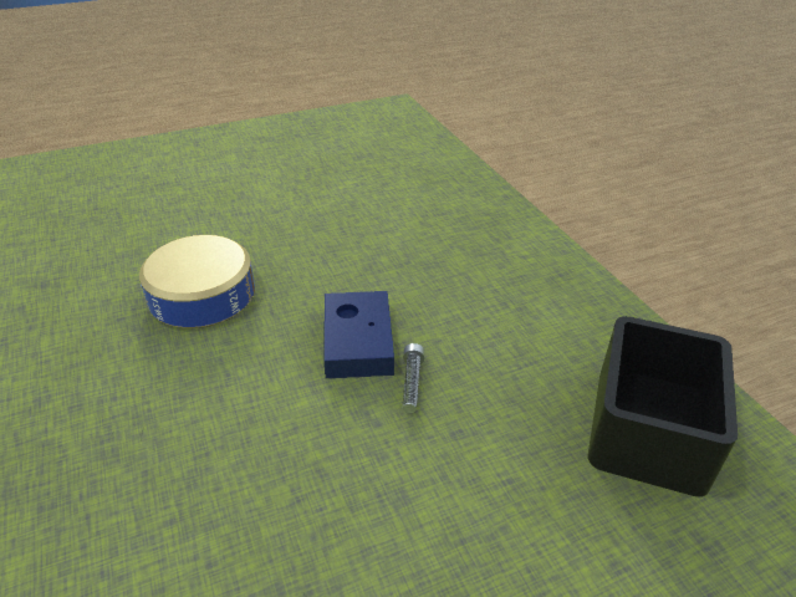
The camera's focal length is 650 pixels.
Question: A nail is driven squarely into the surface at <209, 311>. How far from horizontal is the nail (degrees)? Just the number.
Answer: 0

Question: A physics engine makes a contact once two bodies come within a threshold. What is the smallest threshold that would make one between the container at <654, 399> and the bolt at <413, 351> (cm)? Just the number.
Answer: 11.2

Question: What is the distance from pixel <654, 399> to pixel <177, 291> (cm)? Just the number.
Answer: 34.8

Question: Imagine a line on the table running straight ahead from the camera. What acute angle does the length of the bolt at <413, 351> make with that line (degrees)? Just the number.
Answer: 4

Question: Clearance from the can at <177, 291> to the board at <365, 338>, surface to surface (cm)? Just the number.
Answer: 6.1

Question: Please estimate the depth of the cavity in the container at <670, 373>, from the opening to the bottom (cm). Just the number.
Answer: 4.4

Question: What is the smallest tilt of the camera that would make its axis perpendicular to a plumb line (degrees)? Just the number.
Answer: 39

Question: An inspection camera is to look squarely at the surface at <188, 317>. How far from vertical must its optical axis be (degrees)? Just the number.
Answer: 90

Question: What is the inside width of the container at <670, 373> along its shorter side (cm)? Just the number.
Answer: 6.0

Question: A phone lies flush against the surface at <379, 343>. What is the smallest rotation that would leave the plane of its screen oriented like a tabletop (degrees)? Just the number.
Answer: 0

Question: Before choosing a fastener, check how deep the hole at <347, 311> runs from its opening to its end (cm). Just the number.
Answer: 0.6

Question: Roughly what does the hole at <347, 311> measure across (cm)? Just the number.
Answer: 1.7

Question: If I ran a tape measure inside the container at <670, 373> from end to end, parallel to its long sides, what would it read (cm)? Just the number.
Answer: 8.1

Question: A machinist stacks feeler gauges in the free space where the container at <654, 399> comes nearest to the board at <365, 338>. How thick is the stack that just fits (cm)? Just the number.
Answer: 13.9

